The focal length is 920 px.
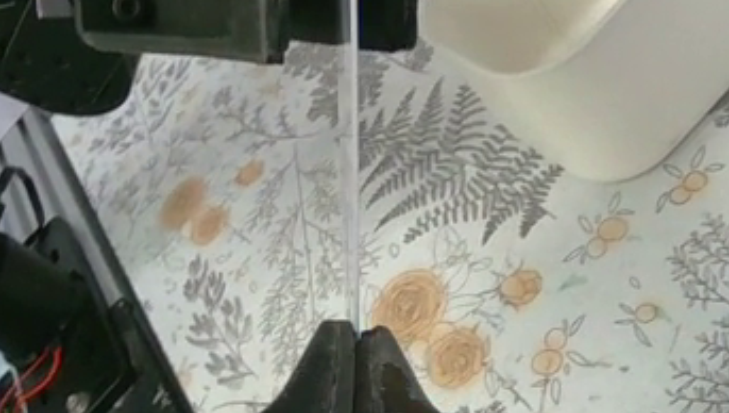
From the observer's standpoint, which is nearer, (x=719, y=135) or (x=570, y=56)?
(x=570, y=56)

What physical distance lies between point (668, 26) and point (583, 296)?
10.7 cm

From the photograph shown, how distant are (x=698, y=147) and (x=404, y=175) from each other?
0.492ft

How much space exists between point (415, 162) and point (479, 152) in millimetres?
39

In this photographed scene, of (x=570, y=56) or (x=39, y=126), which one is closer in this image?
(x=570, y=56)

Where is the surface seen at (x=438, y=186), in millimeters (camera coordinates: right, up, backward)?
(36, 10, -448)

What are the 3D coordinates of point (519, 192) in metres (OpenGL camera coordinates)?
(0.069, 0.006, -0.413)

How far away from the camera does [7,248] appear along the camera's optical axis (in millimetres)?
536

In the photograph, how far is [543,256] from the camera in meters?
0.385

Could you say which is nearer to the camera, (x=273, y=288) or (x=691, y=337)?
(x=691, y=337)

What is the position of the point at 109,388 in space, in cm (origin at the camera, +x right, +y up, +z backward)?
(-13.9, -9.9, -49.9)

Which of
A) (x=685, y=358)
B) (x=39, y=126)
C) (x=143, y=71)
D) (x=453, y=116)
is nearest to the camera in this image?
(x=685, y=358)

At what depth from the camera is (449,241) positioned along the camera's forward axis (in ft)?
1.384

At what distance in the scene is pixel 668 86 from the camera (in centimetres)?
35.0

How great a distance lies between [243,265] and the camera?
1.660ft

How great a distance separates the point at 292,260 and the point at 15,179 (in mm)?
360

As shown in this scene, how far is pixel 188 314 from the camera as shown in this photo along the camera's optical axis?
512mm

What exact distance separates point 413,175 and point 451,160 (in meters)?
0.022

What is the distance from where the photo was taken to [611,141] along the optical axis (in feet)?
1.176

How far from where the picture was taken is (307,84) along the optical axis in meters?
0.570

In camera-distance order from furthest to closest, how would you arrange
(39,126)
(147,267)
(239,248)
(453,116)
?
(39,126) > (147,267) > (239,248) > (453,116)

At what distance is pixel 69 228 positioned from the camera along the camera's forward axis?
2.105ft

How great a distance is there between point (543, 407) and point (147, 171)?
14.52 inches
